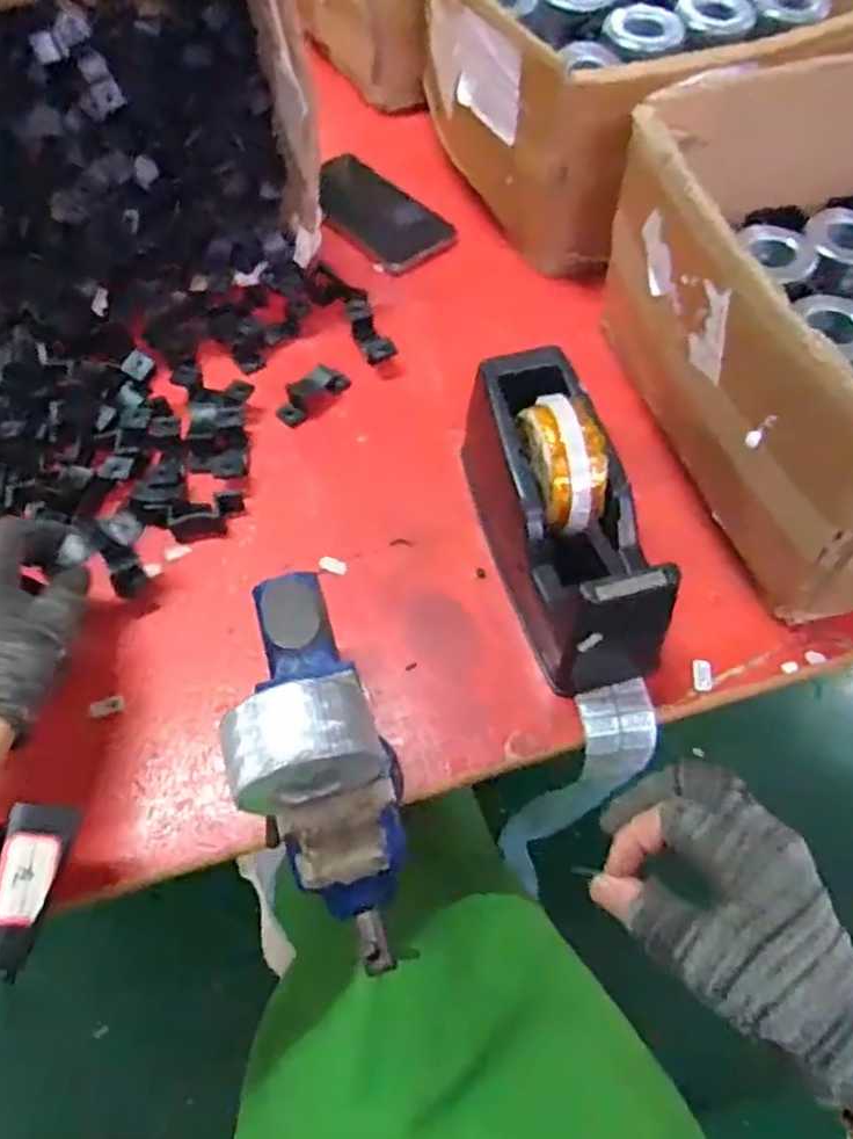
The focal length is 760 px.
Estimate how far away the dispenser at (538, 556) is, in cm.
47.1
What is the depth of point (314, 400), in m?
0.573
